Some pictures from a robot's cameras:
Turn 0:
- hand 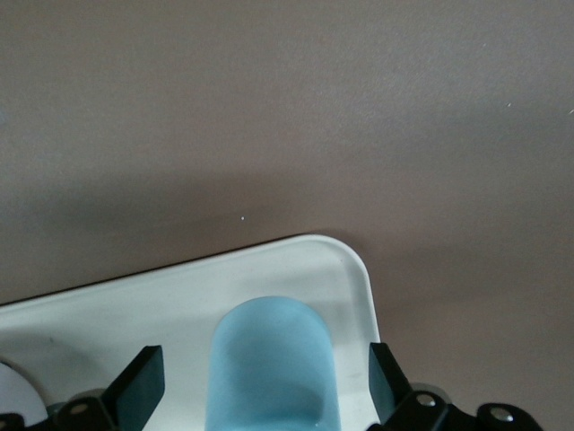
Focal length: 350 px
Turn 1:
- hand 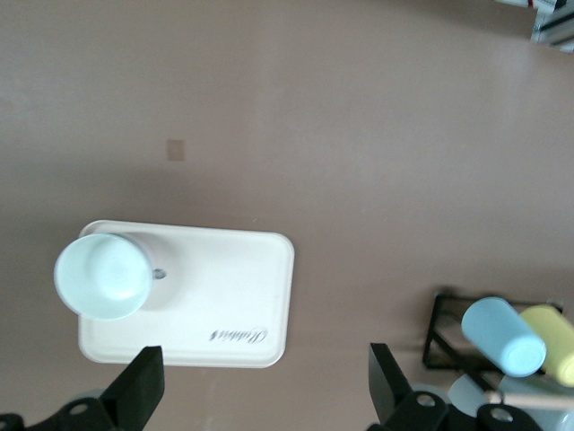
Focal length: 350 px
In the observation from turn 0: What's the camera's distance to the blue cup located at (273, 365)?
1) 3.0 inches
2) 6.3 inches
2
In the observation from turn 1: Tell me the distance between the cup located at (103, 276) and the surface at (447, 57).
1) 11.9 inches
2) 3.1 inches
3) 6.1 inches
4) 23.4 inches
4
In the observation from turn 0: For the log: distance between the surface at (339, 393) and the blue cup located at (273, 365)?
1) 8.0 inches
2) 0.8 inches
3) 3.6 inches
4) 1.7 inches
3
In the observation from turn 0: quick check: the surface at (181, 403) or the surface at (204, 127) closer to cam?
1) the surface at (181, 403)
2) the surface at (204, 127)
2
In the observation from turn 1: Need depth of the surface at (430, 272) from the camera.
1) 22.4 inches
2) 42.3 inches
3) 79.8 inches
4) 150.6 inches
1
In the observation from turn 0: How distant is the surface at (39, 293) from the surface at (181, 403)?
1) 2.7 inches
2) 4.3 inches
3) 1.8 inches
2
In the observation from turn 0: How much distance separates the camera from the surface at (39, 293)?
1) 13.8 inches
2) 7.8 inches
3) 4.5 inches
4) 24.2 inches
2
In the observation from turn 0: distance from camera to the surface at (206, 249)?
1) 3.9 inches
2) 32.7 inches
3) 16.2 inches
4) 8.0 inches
4
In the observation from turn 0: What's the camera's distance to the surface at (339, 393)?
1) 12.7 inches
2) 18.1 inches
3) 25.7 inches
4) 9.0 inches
4
